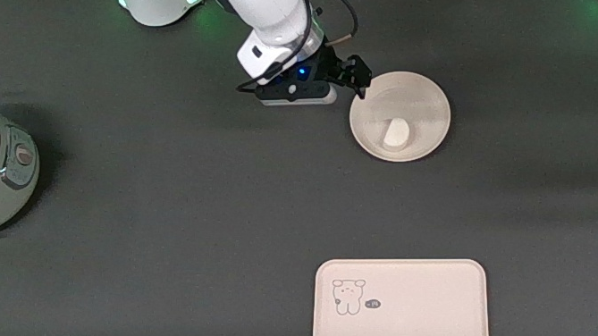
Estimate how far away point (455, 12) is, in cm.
123.8
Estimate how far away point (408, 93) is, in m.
1.181
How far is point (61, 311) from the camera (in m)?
1.059
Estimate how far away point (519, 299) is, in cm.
103.2
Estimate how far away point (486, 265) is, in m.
1.055
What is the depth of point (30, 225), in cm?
112.3
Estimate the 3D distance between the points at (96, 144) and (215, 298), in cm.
41.5
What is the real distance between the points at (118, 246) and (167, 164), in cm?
18.0
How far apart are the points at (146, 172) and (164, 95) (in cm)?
17.2
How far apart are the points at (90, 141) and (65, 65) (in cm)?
20.2
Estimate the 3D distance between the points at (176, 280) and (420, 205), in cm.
47.2
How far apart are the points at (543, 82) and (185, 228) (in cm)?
76.1
